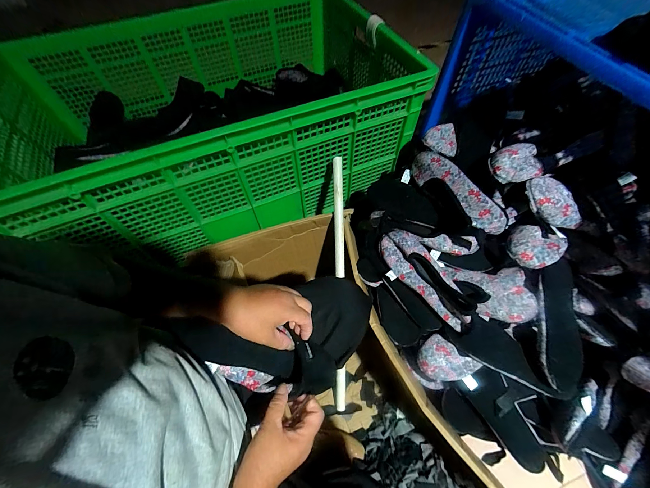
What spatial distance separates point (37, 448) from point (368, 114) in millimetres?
726

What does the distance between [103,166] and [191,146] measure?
159 millimetres

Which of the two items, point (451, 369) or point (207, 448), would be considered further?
point (451, 369)

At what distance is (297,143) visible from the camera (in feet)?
2.128

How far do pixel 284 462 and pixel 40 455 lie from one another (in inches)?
9.40

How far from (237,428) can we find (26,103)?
1.194m

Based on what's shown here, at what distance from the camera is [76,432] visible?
0.631 feet

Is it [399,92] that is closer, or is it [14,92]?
[399,92]

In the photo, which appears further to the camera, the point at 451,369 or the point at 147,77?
the point at 147,77

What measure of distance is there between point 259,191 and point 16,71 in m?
0.841

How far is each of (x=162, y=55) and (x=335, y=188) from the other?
78.4 centimetres

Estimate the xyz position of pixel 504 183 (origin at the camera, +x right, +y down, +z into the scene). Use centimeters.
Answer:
(37.1, -12.5, 57.0)

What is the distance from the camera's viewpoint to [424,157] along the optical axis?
2.146 feet

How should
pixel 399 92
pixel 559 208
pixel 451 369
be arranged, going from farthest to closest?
pixel 399 92
pixel 451 369
pixel 559 208

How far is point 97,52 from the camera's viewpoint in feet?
2.800

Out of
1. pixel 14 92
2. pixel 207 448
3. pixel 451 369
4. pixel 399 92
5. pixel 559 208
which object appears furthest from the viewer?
pixel 14 92

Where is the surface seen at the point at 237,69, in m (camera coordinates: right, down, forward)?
(-0.333, -0.659, 1.042)

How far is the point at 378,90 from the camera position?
2.020 feet

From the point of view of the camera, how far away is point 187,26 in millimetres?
874

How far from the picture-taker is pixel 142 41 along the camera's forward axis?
878 mm

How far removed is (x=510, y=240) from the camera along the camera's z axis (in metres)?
0.578

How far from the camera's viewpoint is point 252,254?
0.753m

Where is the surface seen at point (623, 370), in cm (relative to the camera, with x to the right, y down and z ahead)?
(59.4, 25.1, 54.7)
